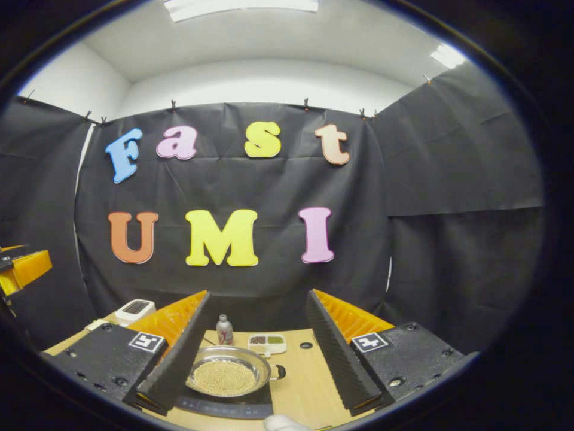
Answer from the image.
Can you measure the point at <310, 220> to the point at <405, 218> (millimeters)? The distance is about 484 mm.
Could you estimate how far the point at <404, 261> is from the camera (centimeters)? 79.7 cm or so.
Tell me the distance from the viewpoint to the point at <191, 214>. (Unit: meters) The depth is 0.847 m.
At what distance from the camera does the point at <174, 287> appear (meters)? The depth is 0.789 m.
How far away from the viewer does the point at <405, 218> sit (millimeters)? Approximately 819 mm.
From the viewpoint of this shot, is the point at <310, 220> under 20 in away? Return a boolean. false
